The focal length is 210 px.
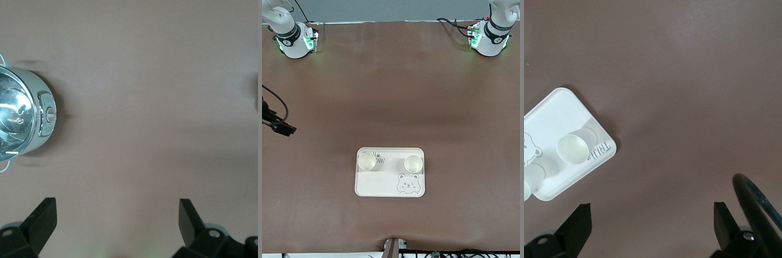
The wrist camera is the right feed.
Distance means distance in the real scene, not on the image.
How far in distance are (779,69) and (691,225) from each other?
19.48 inches

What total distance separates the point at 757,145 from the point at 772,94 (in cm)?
13.2

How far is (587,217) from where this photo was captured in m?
0.14

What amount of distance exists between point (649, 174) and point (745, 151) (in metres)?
0.27

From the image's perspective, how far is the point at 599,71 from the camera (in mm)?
506

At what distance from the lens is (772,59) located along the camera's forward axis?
454mm

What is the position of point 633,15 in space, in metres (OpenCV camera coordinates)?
(-0.042, -0.249, 0.458)

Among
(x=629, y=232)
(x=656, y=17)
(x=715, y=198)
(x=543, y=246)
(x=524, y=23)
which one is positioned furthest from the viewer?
(x=629, y=232)

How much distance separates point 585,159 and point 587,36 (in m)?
0.28

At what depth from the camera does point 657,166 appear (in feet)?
1.88

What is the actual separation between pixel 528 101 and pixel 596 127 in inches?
7.29

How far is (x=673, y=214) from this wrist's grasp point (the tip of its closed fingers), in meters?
0.50

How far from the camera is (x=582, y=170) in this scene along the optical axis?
0.60 meters

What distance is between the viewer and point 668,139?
1.783 ft

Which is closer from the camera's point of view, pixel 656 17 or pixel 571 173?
pixel 656 17

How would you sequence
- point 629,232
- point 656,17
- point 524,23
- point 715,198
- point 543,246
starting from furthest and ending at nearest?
point 629,232 → point 715,198 → point 524,23 → point 656,17 → point 543,246

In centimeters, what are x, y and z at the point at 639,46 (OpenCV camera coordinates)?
(-3.1, -18.9, 47.8)

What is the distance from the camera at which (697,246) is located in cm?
65.2

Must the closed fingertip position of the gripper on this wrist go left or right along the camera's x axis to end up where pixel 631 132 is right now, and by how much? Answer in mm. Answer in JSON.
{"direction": "left", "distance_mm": 56}

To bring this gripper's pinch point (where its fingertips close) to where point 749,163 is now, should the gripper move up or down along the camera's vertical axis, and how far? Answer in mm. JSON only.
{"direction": "down", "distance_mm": 31}

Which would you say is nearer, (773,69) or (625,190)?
(773,69)

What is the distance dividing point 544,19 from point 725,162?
558mm

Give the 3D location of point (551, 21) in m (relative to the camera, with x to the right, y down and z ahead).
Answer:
(-0.229, -0.242, 0.481)

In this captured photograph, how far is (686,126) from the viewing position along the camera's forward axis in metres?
0.53

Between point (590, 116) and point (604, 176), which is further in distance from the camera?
point (604, 176)

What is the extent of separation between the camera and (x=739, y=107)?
1.630ft

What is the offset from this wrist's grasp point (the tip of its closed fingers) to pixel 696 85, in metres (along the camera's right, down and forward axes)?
(0.105, -0.165, 0.328)
